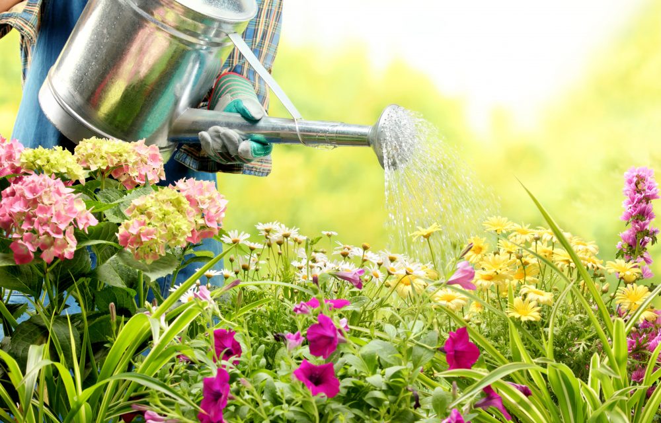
Which lies at the greater depth: the hydrangea flower cluster at (121, 160) or the green gardening glove at (227, 137)? Tell me briefly.
Answer:
The green gardening glove lies farther out.
I'd like to know the distance between the green gardening glove at (227, 137) and the hydrangea flower cluster at (121, 160). Roughly is fine. Tell me briefly.
Answer:
Approximately 1 foot.
